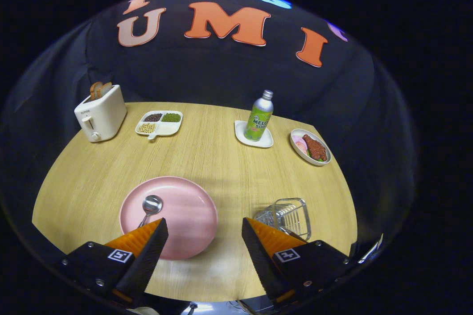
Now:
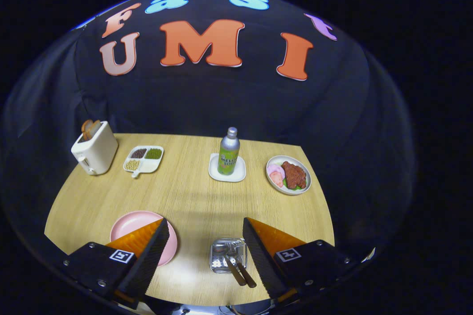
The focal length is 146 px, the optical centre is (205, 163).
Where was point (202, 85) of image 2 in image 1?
[225, 57]
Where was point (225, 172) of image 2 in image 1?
[254, 137]
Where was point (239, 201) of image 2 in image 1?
[272, 167]
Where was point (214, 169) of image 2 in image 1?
[241, 134]
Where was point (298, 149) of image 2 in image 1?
[312, 128]
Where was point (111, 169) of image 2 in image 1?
[119, 134]
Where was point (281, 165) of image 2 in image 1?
[303, 137]
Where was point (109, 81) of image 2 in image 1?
[120, 53]
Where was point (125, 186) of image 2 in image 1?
[139, 151]
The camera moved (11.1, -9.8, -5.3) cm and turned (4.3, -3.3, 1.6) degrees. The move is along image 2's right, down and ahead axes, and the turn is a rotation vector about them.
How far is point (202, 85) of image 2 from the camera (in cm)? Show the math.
Same point in image 1: (225, 57)
Lens distortion: too large to triangulate
Depth: about 53.4 cm
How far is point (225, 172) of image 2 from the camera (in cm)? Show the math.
Same point in image 1: (254, 137)
Lens distortion: too large to triangulate
Depth: about 48.9 cm
